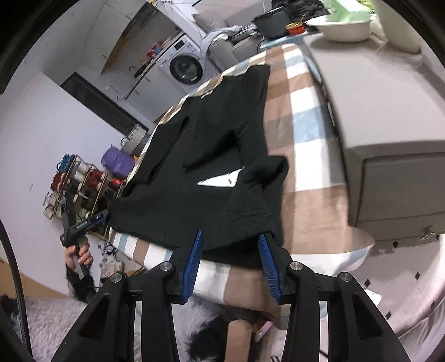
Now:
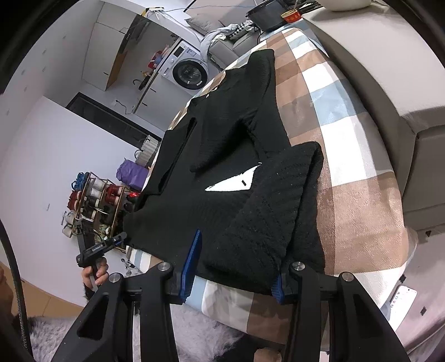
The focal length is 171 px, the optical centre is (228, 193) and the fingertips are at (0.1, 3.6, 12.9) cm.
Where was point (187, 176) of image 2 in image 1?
[178, 171]
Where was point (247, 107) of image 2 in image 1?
[239, 117]
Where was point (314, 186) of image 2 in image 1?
[279, 189]
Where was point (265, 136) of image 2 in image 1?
[250, 146]
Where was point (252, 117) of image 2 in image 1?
[242, 128]
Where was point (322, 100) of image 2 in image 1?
[301, 122]
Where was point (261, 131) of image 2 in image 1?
[247, 140]
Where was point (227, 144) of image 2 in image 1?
[218, 147]
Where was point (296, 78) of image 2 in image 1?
[285, 97]
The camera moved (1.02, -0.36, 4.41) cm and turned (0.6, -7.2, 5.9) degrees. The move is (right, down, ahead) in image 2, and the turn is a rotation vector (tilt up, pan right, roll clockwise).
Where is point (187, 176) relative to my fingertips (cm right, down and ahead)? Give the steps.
Match in image 1: (178, 171)
Lens distortion: too large to triangulate
Depth by eye ≈ 29.1 cm
Right of the camera ≈ -7.2 cm
Down from the camera ≈ -2.8 cm
From the fingertips = (right, down, depth) − fingertips = (-7.2, -2.8, 29.1) − (0.1, 3.6, 12.9) = (-7.3, -6.4, 16.2) cm
Is that point where the fingertips would close? no
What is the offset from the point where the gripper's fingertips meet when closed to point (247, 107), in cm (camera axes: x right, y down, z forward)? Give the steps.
Match in image 1: (239, 117)
Lens distortion: small
With the camera's turn undone = (239, 117) rotated by (-0.6, 7.2, -5.9) degrees = (253, 116)
Shift in y = 116 − 107 = 9 px, too small to triangulate
Depth by eye ≈ 23.1 cm
Right of the camera ≈ 2.8 cm
Down from the camera ≈ -12.9 cm
From the fingertips = (right, down, depth) − fingertips = (2.8, -12.9, 23.1) − (0.1, 3.6, 12.9) = (2.7, -16.5, 10.2) cm
Is that point where the fingertips would close? no
